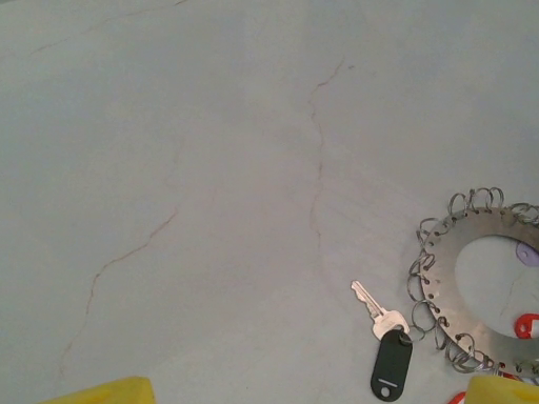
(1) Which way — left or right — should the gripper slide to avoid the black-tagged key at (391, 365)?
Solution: left
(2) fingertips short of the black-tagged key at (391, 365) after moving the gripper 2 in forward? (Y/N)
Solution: Y
